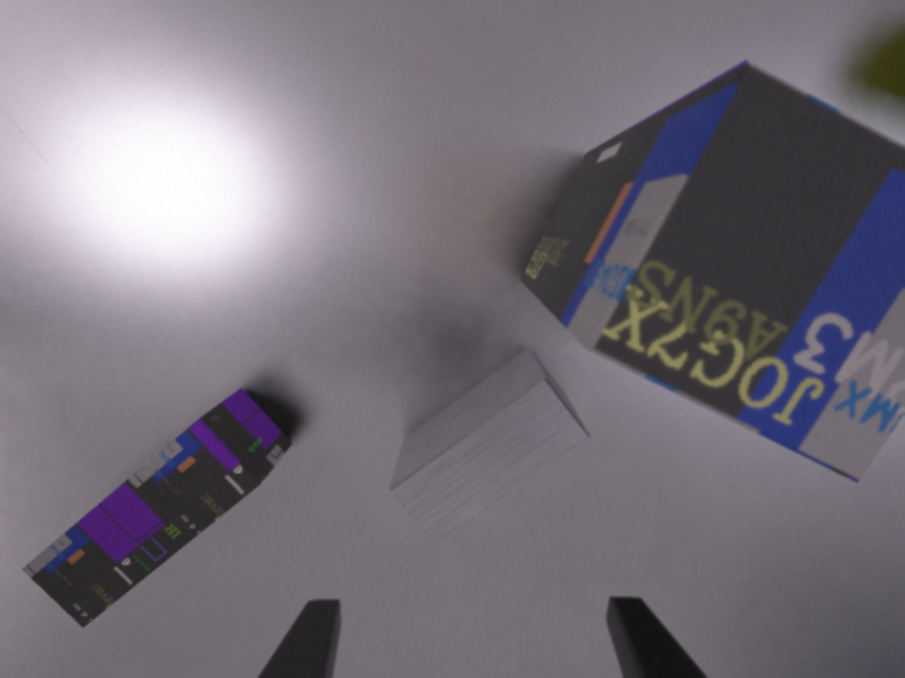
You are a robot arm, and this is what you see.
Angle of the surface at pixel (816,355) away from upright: 90°
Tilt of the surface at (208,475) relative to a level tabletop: 0°
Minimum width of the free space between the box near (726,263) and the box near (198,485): 117 mm
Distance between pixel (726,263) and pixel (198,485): 187 mm
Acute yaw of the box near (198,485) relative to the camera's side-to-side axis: 40°
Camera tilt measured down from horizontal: 79°
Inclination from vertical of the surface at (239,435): 0°
